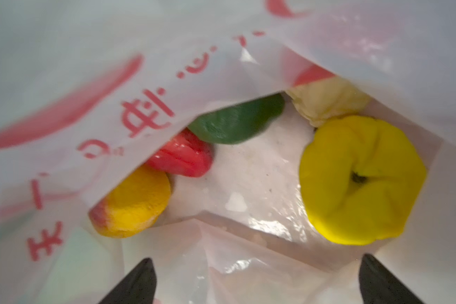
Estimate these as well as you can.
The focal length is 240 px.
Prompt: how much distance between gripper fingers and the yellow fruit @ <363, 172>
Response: 79 millimeters

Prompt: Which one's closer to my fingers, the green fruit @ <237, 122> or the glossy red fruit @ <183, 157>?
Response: the green fruit

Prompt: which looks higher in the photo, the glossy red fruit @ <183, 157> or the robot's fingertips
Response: the glossy red fruit @ <183, 157>

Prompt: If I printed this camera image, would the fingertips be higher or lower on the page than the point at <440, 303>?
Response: higher

